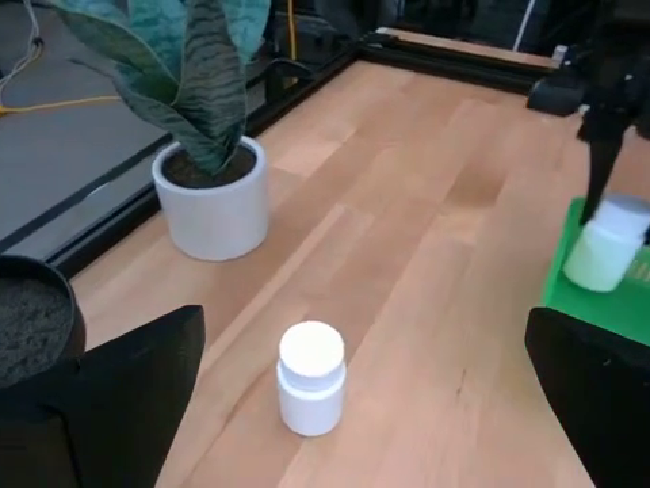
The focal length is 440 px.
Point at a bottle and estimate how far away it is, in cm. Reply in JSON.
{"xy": [312, 366], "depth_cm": 23.6}
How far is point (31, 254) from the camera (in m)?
1.711
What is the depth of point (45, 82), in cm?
289.8
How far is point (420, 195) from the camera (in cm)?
46.0
